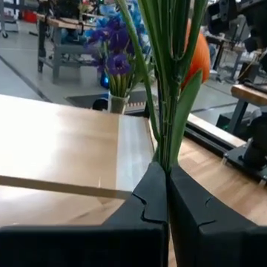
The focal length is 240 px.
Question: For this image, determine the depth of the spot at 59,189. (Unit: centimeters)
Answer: Approximately 23.8 cm

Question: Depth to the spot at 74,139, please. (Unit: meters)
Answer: Approximately 0.310 m

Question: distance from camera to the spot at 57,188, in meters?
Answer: Approximately 0.237 m

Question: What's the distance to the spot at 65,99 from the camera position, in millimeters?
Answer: Approximately 3034 mm

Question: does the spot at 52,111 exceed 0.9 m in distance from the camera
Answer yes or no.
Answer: No

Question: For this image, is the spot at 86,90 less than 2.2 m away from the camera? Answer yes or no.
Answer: No

